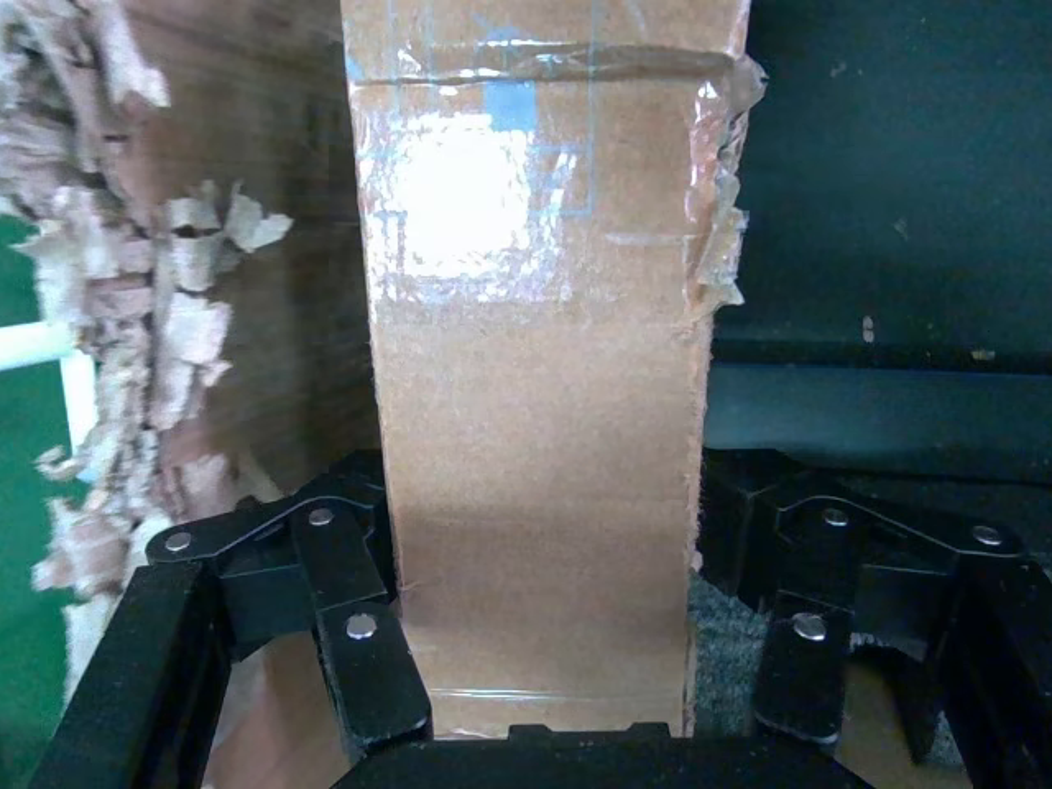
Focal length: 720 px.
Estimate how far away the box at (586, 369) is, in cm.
11.8
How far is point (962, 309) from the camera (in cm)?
27.7
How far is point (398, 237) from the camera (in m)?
0.112
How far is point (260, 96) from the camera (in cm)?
14.4
